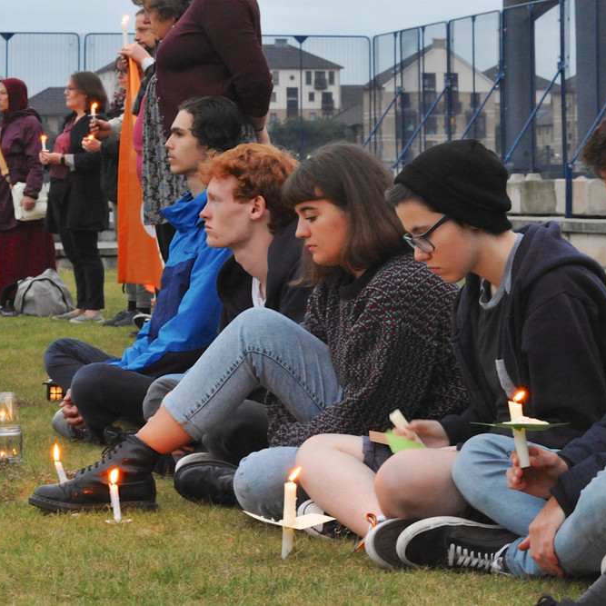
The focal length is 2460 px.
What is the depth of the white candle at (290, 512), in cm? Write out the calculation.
Endpoints: (293, 470), (284, 558)
Real span ≈ 23.5 cm
Span in the image = √((293 - 284)² + (558 - 470)²) = 88 px
Distance from the camera = focal length · real span / span in the image = 2460 · 23.5 / 88 = 656.9 cm
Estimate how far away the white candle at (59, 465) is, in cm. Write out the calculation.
Endpoints: (54, 445), (64, 482)
Real span ≈ 12.8 cm
Span in the image = √((64 - 54)² + (482 - 445)²) = 38 px
Distance from the camera = focal length · real span / span in the image = 2460 · 12.8 / 38 = 828.6 cm
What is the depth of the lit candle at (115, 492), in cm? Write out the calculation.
Endpoints: (113, 468), (116, 522)
Real span ≈ 17.0 cm
Span in the image = √((116 - 113)² + (522 - 468)²) = 54 px
Distance from the camera = focal length · real span / span in the image = 2460 · 17.0 / 54 = 774.4 cm
